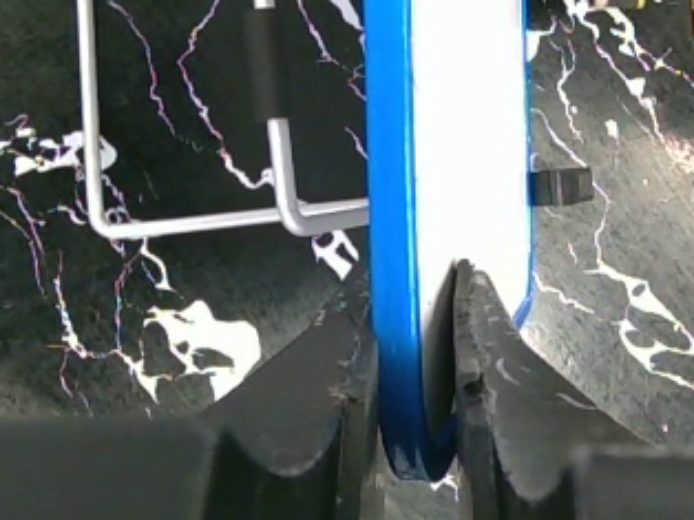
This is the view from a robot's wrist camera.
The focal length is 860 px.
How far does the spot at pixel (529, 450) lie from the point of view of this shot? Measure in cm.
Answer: Roughly 7.9 centimetres from the viewpoint.
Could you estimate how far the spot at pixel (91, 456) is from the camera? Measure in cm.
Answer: The spot at pixel (91, 456) sits about 3.6 centimetres away.
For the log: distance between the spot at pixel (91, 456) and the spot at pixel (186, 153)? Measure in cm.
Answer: About 26.9 centimetres, straight-line.
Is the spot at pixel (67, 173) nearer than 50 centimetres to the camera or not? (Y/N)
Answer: Y
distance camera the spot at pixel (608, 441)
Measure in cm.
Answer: That's 8.3 centimetres.
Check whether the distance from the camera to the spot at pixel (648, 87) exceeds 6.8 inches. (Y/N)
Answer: Y
